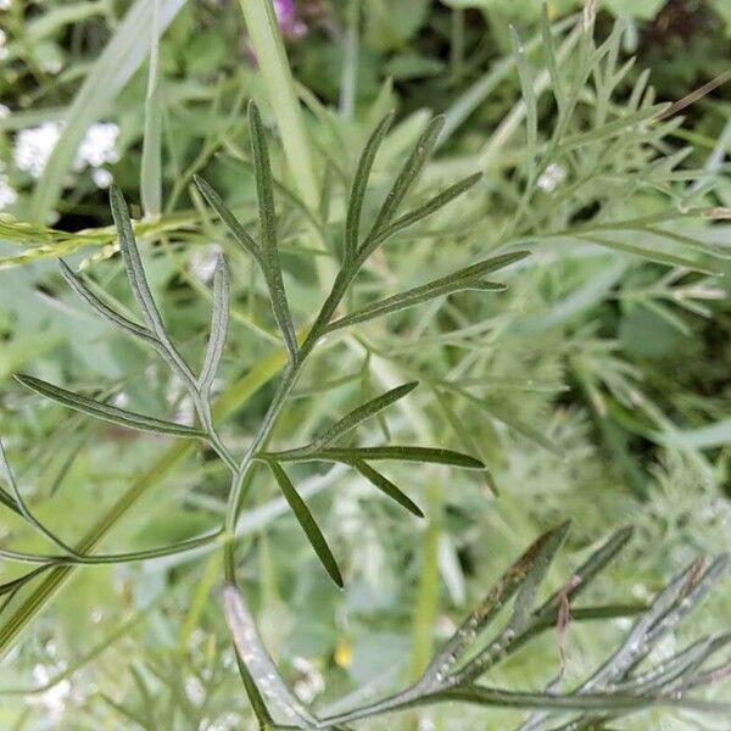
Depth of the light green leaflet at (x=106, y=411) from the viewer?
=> 15.6 cm
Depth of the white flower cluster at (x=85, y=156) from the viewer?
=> 31.2 cm
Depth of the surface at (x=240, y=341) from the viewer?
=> 30.8 cm
